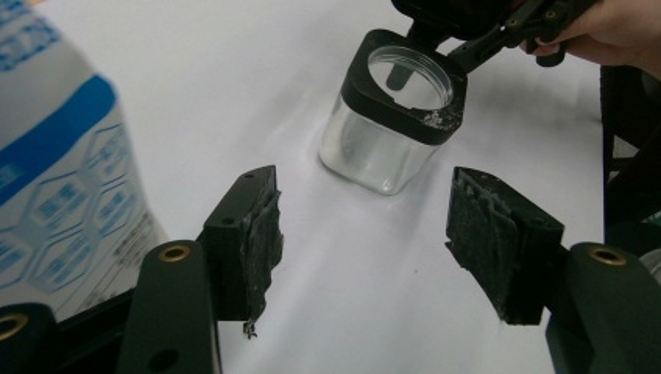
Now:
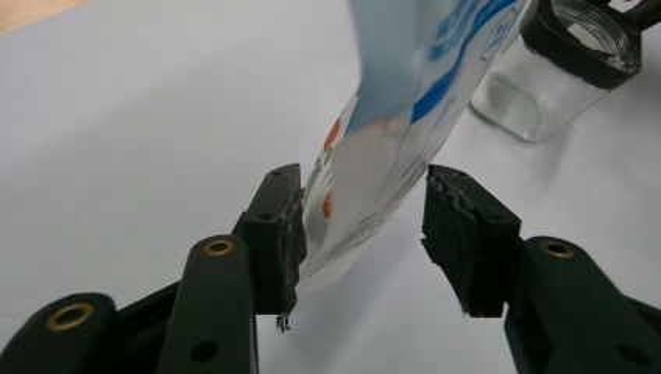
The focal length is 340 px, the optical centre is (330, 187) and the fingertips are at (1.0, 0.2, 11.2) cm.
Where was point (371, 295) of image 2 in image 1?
out of view
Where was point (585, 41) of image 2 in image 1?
[411, 93]
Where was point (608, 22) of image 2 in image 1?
[437, 68]
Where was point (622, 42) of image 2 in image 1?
[450, 90]
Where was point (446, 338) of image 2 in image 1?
out of view
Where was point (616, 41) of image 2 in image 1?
[447, 87]
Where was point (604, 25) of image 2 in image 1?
[434, 71]
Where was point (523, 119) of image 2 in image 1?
[384, 166]
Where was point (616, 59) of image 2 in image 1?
[433, 117]
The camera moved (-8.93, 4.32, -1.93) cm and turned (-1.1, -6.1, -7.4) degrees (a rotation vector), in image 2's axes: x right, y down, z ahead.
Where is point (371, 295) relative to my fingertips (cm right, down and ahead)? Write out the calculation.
In image 1: out of view, so can't triangulate
Depth by eye ≈ 18.5 cm
Right of the camera = (x - centre x) × depth / focal length = (371 - 330) × 18.5 / 340 = 2.2 cm
Down from the camera = (y - centre y) × depth / focal length = (295 - 187) × 18.5 / 340 = 5.9 cm
From the fingertips = (right, down, depth) - fingertips = (2.2, 5.9, 18.5) - (1.0, 0.2, 11.2) = (1.2, 5.7, 7.3) cm
If I closed now, would that point be between the fingertips? no
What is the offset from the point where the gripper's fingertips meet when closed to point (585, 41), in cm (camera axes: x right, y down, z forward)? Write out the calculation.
In image 1: (411, 93)
Lens distortion: small
Without the rotation = (411, 93) rotated by (1.1, 6.1, 7.4) degrees = (463, 97)
Parallax in x = 463 - 585 = -122 px
Pixels from centre = 463 - 330 = 133 px
Depth = (focal length × move right - pixels from centre × move ahead) / parallax = (340 × (-8.93) - 133 × (-1.93)) / (-122) = (-3036.2 - (-256.69)) / (-122) = -2779.51 / (-122) = 22.8 cm
Right of the camera ≈ 17.3 cm
Down from the camera ≈ -9.9 cm
From the fingertips = (right, down, depth) - fingertips = (17.3, -9.9, 22.8) - (1.0, 0.2, 11.2) = (16.3, -10.1, 11.6) cm
If I closed now, would that point be between the fingertips? no
